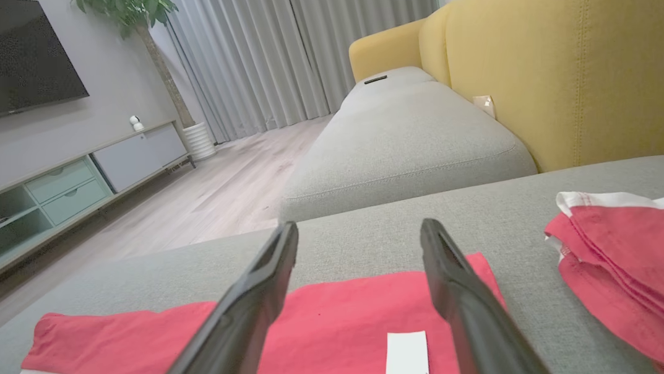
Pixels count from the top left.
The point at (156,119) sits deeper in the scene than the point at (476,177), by 272.4 cm.
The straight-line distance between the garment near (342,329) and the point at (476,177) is 46.4 cm.
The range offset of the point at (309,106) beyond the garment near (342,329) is 368.8 cm.
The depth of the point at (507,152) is 57.5 cm.
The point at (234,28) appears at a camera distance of 368.5 cm.
